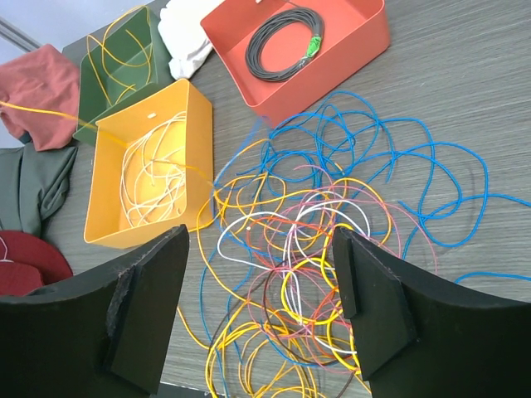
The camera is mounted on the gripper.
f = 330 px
how far left or right do the fingers have to go to be in line with the orange tray at [357, 37]
I need it in inches. Tell me briefly.
About 3.9 in to the right, I think.
For this image, determine the depth of the orange tray at [357, 37]. I need it in inches. Tell me briefly.
13.7 in.
